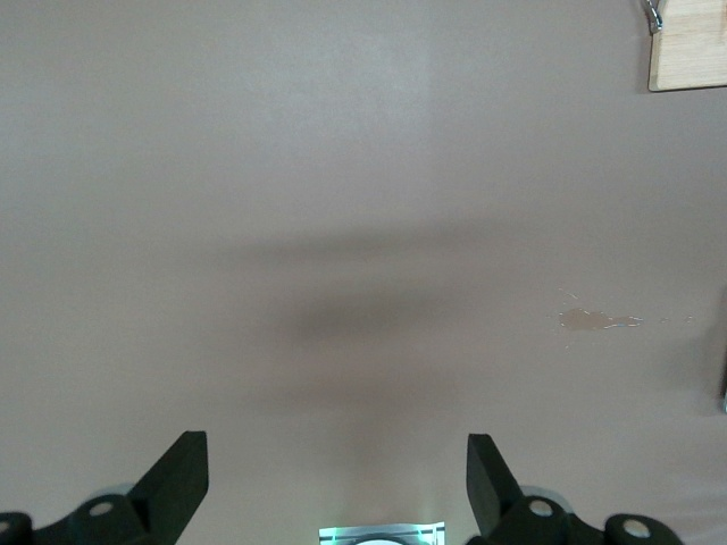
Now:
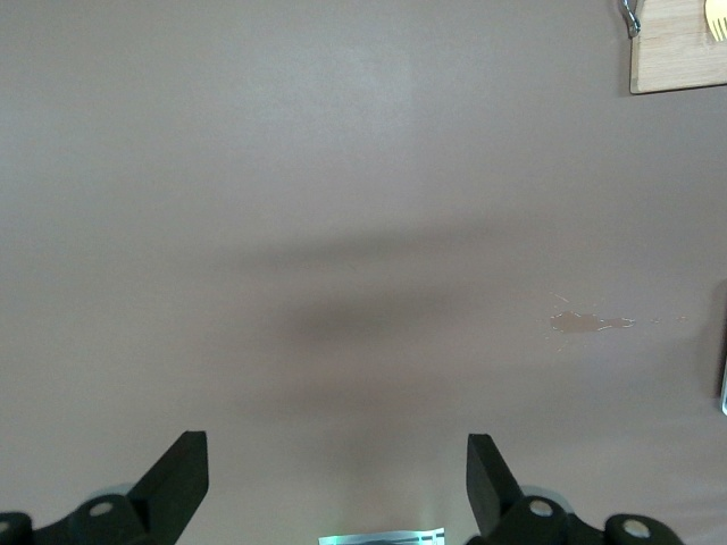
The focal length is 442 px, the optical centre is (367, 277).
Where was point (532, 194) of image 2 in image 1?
[546, 189]
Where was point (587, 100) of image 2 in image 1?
[605, 96]
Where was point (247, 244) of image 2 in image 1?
[257, 232]
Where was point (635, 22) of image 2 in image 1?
[657, 18]
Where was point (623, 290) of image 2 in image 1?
[632, 288]
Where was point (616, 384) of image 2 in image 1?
[621, 382]
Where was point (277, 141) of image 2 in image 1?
[292, 128]
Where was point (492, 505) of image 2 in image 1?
on the gripper
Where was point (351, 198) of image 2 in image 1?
[364, 187]
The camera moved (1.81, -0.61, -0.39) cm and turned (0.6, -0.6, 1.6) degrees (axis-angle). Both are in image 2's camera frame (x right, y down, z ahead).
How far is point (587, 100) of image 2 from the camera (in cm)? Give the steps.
In image 1: (605, 96)
Lens distortion: small
Corrected for the turn = (605, 96) rotated by (-0.6, 0.6, -1.6) degrees = (605, 94)
Disparity in x = 605 - 587 = 18 px
Pixels from centre = 605 - 367 = 238 px
Depth = (focal length * move right - pixels from centre * move ahead) / disparity = (442 * 1.81 - 238 * (-0.39)) / 18 = (800.02 - (-92.82)) / 18 = 892.84 / 18 = 49.6 cm
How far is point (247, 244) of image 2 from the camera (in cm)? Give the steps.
In image 1: (257, 232)
Lens distortion: small
Corrected for the turn = (257, 232) rotated by (-0.6, 0.6, -1.6) degrees = (261, 240)
Disparity in x = 261 - 247 = 14 px
Pixels from centre = 261 - 367 = -106 px
Depth = (focal length * move right - pixels from centre * move ahead) / disparity = (442 * 1.81 - (-106) * (-0.39)) / 14 = (800.02 - 41.34) / 14 = 758.68 / 14 = 54.2 cm
